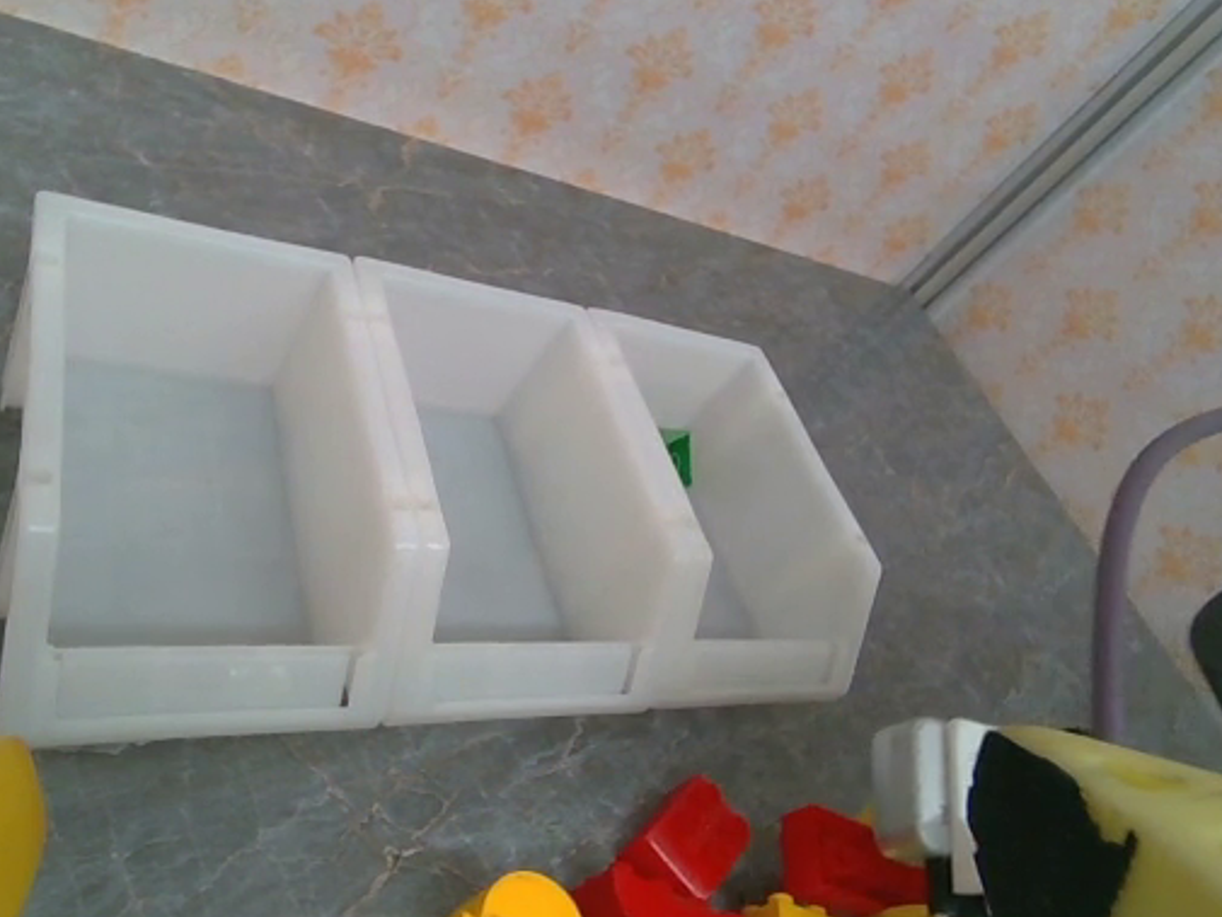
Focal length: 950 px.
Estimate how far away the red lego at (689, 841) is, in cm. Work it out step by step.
True span ≈ 3.5 cm
Opposite edges: (658, 814), (727, 873)
Span in the image = √((727 − 658)² + (873 − 814)²) = 91 px
Distance from the camera = focal length × true span ÷ span in the image = 950 × 3.5 ÷ 91 = 36.5 cm
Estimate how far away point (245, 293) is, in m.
0.38
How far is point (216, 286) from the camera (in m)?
0.37
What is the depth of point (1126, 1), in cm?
75.3
